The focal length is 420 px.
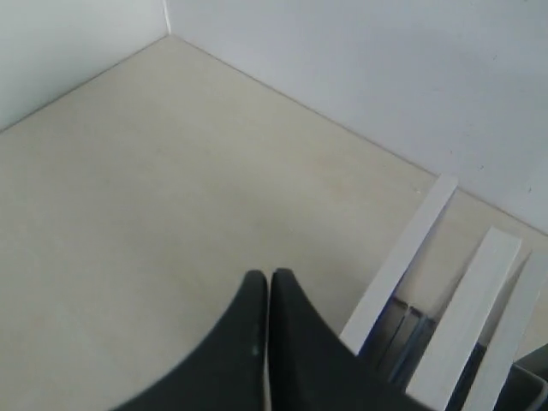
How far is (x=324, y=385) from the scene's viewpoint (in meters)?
0.066

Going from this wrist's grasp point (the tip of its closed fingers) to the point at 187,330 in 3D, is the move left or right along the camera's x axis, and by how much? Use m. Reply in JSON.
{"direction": "left", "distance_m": 0.082}

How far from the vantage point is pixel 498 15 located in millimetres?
374

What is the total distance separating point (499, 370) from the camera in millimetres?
192

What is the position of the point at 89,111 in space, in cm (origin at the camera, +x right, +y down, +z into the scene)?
(-26.3, -11.0, 61.0)

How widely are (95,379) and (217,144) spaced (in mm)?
308

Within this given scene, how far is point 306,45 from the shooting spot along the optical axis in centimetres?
54.5

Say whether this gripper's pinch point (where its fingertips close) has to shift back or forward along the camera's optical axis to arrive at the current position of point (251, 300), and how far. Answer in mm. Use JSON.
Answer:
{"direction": "back", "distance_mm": 24}

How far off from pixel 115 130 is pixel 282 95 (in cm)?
24.4

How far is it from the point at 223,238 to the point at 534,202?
345 millimetres

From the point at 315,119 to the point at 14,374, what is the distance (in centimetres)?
45.1

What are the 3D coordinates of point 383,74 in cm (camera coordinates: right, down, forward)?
(12.9, -13.2, 49.4)

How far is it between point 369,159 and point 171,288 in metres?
0.292

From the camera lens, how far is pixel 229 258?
460mm

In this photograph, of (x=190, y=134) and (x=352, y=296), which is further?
(x=190, y=134)

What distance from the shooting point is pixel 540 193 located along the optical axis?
455mm

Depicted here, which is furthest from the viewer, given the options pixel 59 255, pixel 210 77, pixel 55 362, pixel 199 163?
pixel 210 77

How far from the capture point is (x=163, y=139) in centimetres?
57.3

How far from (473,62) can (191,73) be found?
1.355 feet

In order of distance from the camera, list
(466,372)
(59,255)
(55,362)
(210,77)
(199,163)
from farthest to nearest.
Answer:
(210,77) > (199,163) > (59,255) > (55,362) > (466,372)

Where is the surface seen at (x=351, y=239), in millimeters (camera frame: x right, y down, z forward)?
(89, 58, 475)

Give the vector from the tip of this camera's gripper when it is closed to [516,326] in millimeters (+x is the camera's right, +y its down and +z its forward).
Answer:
(118, 35, 85)

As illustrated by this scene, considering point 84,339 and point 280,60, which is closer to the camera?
point 84,339

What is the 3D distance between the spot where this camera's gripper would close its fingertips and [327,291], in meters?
0.329

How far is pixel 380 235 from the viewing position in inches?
18.83

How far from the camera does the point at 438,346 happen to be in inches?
7.74
